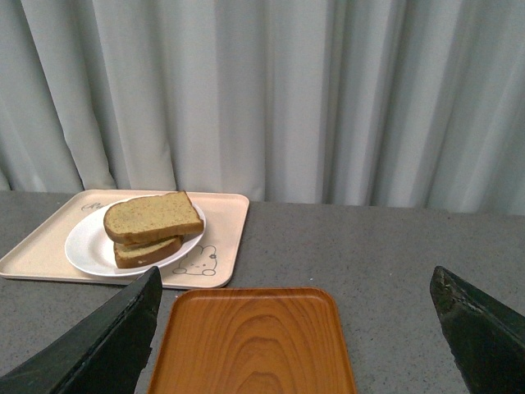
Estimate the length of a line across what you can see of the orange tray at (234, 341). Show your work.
Physical span ~ 22.0 cm
Opposite edges: (162, 340), (344, 340)
Apparent span = 344 - 162 = 182 px
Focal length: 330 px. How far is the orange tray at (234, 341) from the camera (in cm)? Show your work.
Distance from the camera = focal length * physical span / apparent span = 330 * 22.0 / 182 = 39.9 cm
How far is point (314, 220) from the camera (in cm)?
63.5
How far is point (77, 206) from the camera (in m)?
0.674
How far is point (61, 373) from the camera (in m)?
0.060
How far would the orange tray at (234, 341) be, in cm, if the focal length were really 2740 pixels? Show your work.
Distance from the camera = focal length * physical span / apparent span = 2740 * 22.0 / 182 = 331.2 cm
